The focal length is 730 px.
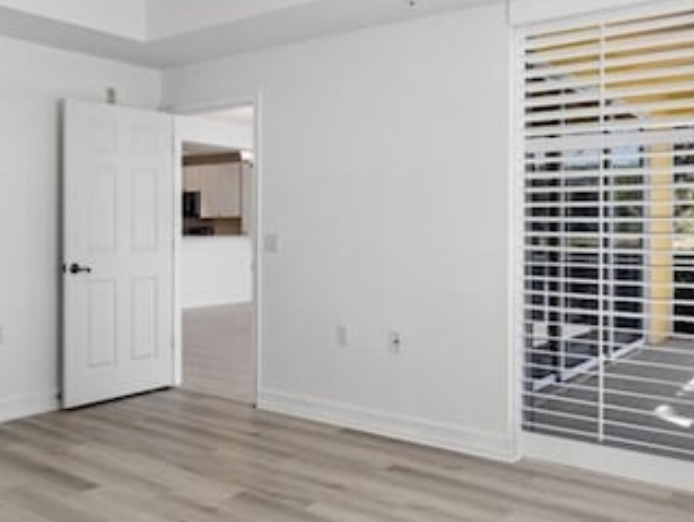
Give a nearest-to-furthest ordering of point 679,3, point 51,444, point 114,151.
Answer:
point 679,3
point 51,444
point 114,151

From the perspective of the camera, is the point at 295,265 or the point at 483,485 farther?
the point at 295,265

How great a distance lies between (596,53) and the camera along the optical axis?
147 inches

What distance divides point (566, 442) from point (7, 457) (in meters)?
3.01

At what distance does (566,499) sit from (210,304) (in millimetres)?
8150

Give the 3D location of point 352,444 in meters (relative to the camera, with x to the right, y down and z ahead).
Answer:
(0.03, 1.06, 4.32)

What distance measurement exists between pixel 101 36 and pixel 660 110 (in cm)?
342

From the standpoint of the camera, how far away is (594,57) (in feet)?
12.3

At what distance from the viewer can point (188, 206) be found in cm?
1227

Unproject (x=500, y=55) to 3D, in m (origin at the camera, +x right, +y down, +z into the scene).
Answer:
(0.84, -1.13, 3.98)

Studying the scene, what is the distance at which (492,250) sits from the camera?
406 centimetres

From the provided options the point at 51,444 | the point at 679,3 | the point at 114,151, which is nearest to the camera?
the point at 679,3

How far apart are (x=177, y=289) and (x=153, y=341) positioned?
46 centimetres

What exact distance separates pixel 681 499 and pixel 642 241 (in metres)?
1.21

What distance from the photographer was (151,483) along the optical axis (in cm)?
363

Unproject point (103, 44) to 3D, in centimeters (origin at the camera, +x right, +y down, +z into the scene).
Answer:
(-168, -149, 492)

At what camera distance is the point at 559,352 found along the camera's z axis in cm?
400

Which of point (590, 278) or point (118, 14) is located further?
point (118, 14)

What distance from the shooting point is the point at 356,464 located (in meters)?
3.96

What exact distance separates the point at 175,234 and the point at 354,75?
208 centimetres

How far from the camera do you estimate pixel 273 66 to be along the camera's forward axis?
4945 millimetres

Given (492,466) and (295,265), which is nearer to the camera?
(492,466)

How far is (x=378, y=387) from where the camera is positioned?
4.54m
